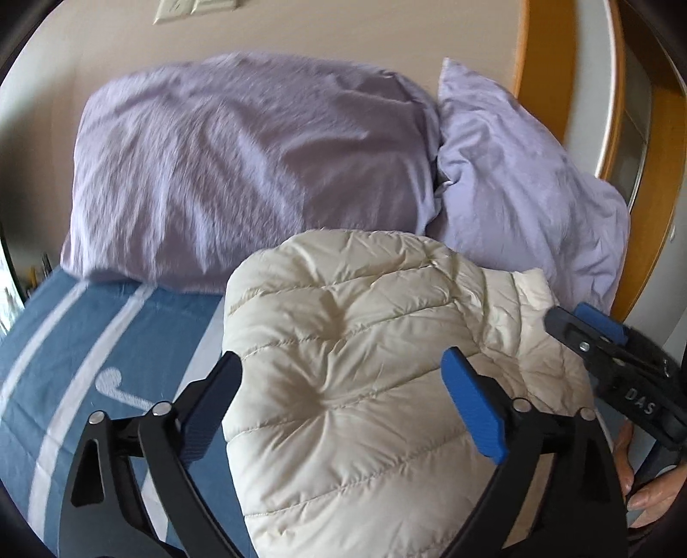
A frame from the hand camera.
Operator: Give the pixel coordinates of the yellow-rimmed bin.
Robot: Not in frame.
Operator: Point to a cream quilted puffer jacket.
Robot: (369, 369)
